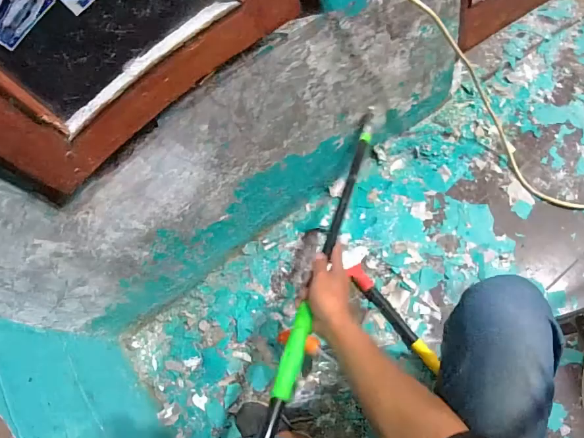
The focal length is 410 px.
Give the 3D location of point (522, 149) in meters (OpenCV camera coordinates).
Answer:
(0.553, -0.180, 0.858)

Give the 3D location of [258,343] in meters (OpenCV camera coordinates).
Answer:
(-0.076, 0.273, 0.862)

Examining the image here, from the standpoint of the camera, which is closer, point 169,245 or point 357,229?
point 169,245

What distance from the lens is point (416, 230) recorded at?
0.864m

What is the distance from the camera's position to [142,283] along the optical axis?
2.634 feet

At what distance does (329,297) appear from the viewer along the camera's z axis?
518 mm

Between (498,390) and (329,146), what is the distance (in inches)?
23.98

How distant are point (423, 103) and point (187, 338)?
0.784 meters

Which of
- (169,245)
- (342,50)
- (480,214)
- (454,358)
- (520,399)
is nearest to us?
(520,399)

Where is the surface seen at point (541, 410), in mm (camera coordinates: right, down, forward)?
(254, 191, 322)

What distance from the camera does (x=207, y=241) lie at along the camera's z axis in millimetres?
843

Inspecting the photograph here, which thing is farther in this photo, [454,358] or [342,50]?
[342,50]

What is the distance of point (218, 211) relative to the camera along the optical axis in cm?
78.6

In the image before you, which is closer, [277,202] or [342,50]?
[342,50]

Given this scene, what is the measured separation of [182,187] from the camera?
665 mm

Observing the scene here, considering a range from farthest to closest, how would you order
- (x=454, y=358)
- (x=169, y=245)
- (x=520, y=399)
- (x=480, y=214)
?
1. (x=480, y=214)
2. (x=169, y=245)
3. (x=454, y=358)
4. (x=520, y=399)

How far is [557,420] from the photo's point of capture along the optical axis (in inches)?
24.96

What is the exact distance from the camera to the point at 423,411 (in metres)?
0.383

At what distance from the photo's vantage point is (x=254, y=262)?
0.935 m

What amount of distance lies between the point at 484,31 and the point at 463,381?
99.1cm

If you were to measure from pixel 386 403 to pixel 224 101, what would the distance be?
17.96 inches

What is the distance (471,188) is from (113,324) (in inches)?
34.96

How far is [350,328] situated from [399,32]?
50.9 cm
